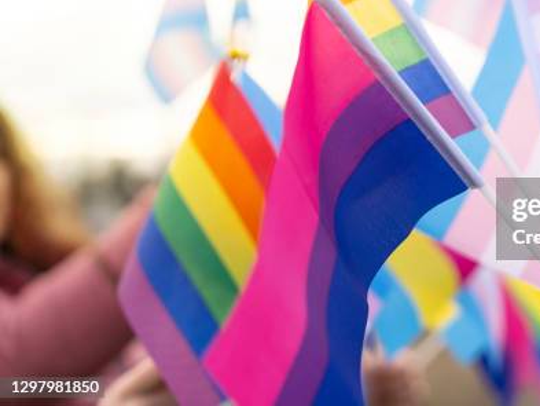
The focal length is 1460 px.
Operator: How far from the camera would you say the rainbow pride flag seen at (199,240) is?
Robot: ~34.7 inches
